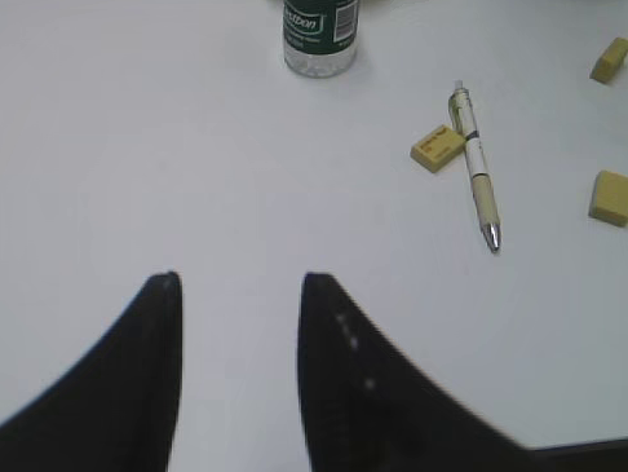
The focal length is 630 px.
Question: Quick one: is the eraser at (445, 142) under 3.7 cm wide?
Answer: Yes

Question: What's the range from the camera to the eraser at (445, 142)? I need it in centimeters. No need to be exact.
Answer: 44 cm

